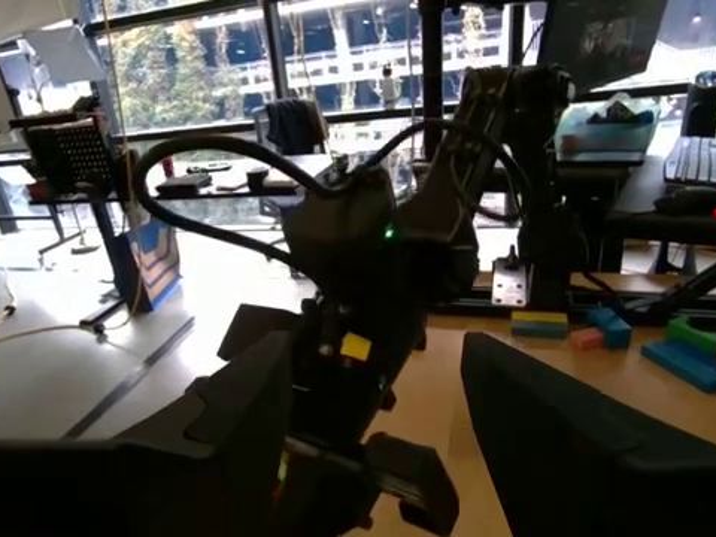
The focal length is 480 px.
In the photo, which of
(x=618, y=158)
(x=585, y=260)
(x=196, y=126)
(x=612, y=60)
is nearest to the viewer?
(x=585, y=260)

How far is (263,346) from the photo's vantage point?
93mm

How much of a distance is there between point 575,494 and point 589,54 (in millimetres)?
1196

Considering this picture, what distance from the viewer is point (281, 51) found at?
3.375 m

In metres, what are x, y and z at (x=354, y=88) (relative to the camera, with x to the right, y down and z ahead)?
(-0.033, -1.263, 3.405)

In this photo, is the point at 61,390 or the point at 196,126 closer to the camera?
the point at 61,390

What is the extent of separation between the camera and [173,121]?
363.5 centimetres

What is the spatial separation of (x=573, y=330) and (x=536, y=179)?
10.01 inches

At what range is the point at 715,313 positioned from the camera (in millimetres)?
700

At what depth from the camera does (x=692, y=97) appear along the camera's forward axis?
204.3 cm

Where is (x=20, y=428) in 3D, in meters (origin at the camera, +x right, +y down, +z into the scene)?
(-1.434, 0.681, 1.919)

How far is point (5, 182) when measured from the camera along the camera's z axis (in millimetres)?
3978

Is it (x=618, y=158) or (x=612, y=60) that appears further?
(x=612, y=60)

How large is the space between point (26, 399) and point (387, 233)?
2.482 metres

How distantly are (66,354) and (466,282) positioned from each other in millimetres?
2688

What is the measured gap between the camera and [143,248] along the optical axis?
2831 mm

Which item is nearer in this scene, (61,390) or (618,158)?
(618,158)

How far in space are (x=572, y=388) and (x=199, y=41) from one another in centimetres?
391.5

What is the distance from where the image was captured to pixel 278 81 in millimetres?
3446

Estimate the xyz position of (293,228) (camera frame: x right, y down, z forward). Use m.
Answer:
(-0.038, -0.023, 0.276)

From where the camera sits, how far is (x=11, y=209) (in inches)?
160.32

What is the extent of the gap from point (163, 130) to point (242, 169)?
5.392ft

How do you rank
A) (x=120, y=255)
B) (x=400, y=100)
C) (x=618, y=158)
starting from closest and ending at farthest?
(x=618, y=158) < (x=120, y=255) < (x=400, y=100)
